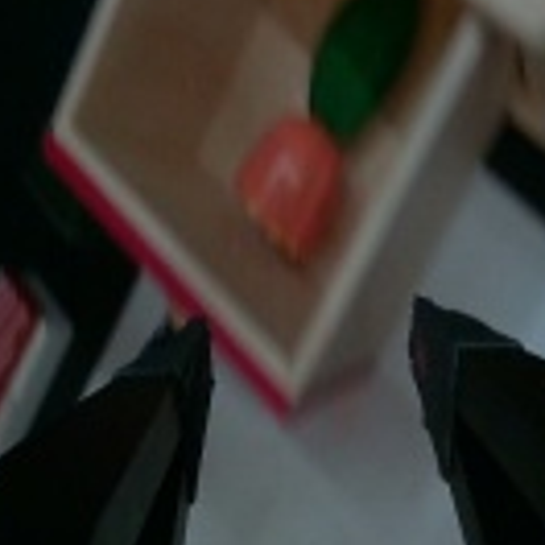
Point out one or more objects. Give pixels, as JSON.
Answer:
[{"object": "drawer", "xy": [266, 130]}]

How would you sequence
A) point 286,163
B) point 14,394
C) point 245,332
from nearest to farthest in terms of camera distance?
point 245,332 → point 286,163 → point 14,394

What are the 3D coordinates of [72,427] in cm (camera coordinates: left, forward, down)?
(3.0, 9.7, 1.7)

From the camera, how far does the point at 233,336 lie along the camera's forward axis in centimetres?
18.5

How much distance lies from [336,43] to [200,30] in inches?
2.08

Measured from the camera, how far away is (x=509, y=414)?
9.6cm

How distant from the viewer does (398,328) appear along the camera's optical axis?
0.261 meters

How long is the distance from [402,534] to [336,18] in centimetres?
15.5

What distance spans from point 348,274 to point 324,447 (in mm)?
106

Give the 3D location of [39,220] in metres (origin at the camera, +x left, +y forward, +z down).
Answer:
(0.120, 0.335, -0.020)

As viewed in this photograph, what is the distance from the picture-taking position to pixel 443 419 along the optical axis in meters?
0.127

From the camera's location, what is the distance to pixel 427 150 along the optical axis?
0.176 metres

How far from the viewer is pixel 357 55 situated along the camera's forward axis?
9.78 inches

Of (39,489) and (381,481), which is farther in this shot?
(381,481)

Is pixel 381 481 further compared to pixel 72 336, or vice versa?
pixel 72 336

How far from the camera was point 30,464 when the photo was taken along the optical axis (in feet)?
0.286

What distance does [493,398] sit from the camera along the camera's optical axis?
10.2 centimetres
